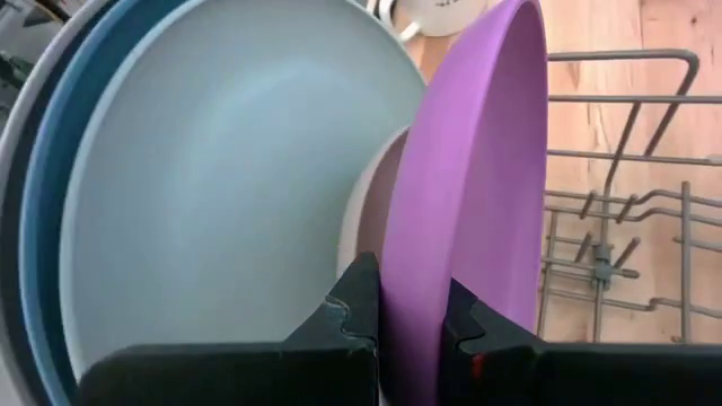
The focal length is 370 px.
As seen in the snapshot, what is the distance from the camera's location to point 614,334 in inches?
10.49

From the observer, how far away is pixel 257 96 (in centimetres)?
16.1

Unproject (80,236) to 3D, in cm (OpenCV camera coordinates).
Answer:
(-8.3, 0.9, 10.6)

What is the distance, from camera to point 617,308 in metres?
0.273

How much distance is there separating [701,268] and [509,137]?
219 mm

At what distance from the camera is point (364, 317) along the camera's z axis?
0.066m

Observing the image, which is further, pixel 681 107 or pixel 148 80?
pixel 681 107

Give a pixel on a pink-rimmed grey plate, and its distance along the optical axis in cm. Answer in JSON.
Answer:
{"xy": [367, 203], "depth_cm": 16.9}

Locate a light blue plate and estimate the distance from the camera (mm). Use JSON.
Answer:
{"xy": [214, 169], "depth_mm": 145}

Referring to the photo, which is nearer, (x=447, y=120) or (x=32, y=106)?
(x=447, y=120)

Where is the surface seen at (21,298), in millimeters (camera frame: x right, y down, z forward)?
(-92, 25, 98)

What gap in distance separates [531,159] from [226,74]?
0.147m

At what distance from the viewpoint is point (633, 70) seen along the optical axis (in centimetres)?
34.4

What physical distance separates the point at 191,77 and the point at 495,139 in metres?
0.129

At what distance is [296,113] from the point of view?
0.178 meters

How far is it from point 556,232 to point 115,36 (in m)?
0.320

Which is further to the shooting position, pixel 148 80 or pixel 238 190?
pixel 238 190

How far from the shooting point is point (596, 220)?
0.303m

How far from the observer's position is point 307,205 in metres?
0.178
